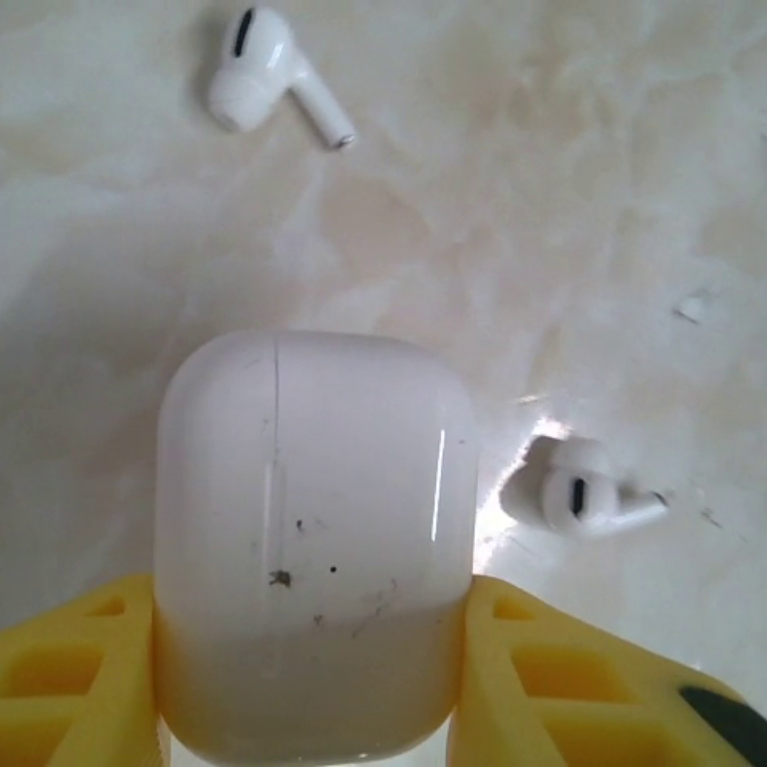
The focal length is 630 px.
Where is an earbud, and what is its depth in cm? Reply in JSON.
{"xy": [266, 64], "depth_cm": 12.0}
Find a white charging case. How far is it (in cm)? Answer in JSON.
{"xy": [318, 451], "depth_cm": 7.7}
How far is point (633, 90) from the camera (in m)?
0.156
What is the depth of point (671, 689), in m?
0.062
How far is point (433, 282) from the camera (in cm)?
14.0
